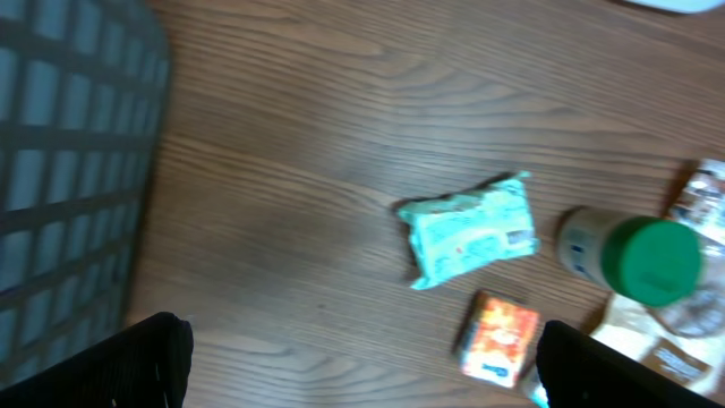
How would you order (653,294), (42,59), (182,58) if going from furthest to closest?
(182,58)
(653,294)
(42,59)

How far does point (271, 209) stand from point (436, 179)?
15.1 cm

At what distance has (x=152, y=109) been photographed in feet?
0.872

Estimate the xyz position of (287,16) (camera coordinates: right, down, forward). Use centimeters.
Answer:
(-6.5, -16.0, 31.0)

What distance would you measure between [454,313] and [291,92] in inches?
9.96

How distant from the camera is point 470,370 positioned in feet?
1.096

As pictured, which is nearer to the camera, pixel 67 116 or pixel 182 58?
pixel 67 116

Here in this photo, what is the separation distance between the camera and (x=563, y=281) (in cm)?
35.9

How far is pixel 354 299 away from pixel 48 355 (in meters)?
0.217

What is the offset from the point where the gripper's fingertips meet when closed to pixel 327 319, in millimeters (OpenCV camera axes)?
(-33, 72, 247)

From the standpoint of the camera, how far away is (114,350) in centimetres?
7.1

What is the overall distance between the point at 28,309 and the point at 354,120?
247mm

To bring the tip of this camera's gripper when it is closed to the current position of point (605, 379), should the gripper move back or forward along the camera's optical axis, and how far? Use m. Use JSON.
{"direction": "back", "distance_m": 0.025}

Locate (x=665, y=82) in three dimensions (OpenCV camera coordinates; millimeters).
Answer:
(287, -117, 346)

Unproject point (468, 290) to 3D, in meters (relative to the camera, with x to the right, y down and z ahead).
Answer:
(0.100, 0.082, 0.351)

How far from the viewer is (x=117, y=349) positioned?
0.071 m

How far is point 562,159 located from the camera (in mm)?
345

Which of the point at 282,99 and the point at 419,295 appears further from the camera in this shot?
the point at 419,295

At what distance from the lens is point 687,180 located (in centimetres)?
35.9

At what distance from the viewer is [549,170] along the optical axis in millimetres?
345

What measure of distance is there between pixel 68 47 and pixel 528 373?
429 millimetres

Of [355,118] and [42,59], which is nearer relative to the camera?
[42,59]

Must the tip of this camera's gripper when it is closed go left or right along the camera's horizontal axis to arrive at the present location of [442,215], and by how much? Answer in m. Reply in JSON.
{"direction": "right", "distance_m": 0.066}

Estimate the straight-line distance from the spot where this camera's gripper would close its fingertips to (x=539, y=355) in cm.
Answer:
4.8

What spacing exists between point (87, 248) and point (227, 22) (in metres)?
0.206

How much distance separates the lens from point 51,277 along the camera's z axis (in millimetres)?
186

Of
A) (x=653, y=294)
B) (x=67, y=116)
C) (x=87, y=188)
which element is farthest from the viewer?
(x=653, y=294)
